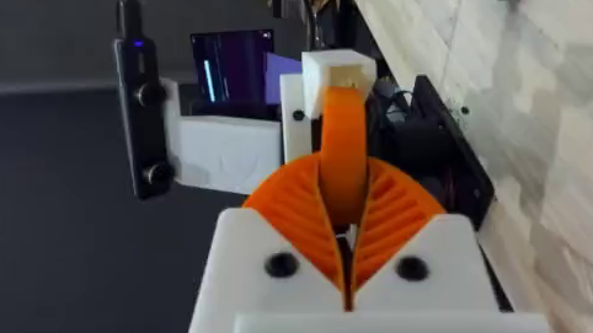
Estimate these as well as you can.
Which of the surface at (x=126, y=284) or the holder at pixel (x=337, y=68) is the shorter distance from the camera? the holder at pixel (x=337, y=68)
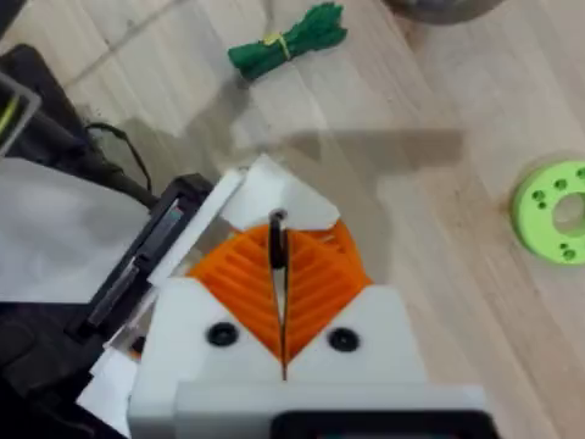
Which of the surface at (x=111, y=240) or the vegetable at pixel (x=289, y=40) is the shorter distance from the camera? the surface at (x=111, y=240)
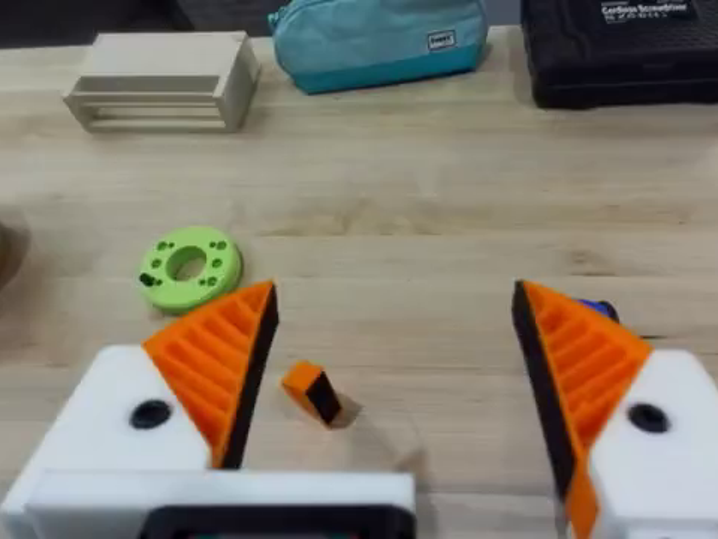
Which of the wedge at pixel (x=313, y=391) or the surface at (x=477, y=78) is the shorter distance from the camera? the wedge at pixel (x=313, y=391)
